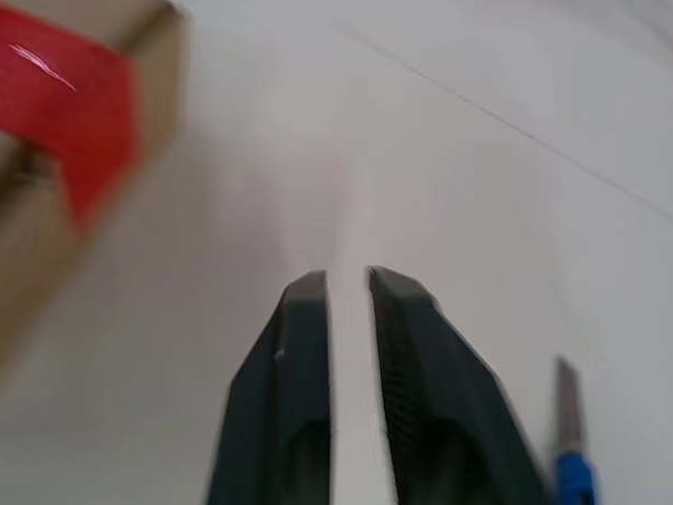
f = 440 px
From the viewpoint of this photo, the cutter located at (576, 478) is 6 inches away.
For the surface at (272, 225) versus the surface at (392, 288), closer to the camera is the surface at (392, 288).
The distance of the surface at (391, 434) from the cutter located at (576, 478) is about 5 inches.
